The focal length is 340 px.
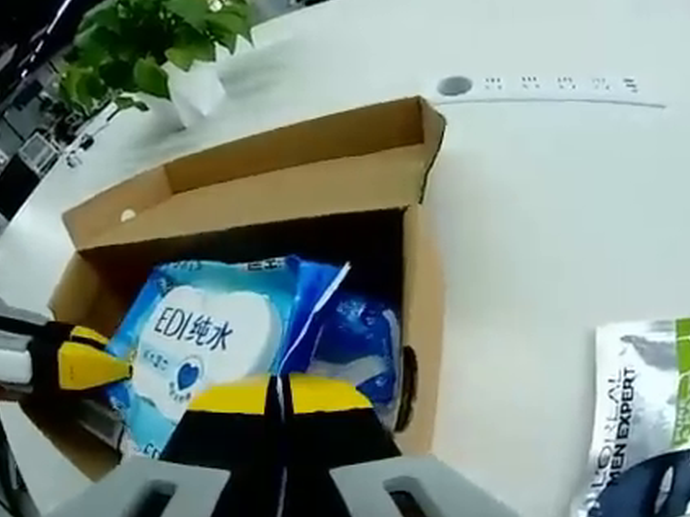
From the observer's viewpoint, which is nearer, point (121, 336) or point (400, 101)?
point (121, 336)

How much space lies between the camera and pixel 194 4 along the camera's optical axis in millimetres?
358

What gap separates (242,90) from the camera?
1.775 ft

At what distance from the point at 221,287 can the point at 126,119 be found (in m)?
0.978

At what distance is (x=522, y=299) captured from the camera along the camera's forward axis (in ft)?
0.618

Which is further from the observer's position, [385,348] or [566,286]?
[566,286]

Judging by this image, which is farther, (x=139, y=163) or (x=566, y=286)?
(x=139, y=163)

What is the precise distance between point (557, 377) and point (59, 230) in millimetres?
823

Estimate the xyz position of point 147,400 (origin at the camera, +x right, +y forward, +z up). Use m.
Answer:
(-0.097, 0.145, -0.077)

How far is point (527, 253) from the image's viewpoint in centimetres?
20.2

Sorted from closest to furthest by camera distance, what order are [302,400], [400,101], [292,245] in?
[302,400] → [292,245] → [400,101]

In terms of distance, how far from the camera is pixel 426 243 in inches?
5.72

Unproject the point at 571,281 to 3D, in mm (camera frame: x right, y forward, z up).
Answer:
(142, 180, -18)

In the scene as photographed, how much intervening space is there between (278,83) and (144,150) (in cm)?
31.0

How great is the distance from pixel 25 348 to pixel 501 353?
0.266 m

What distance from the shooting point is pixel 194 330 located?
15.5 centimetres

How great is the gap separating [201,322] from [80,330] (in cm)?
11.2

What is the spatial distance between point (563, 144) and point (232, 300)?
0.273 metres

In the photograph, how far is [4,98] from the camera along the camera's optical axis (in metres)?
3.085

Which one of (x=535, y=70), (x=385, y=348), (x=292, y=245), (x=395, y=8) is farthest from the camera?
(x=395, y=8)

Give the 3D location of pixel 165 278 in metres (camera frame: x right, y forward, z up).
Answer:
(-0.110, 0.192, -0.014)

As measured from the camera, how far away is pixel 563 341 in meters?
0.164

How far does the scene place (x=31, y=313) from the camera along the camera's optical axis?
17.1 centimetres
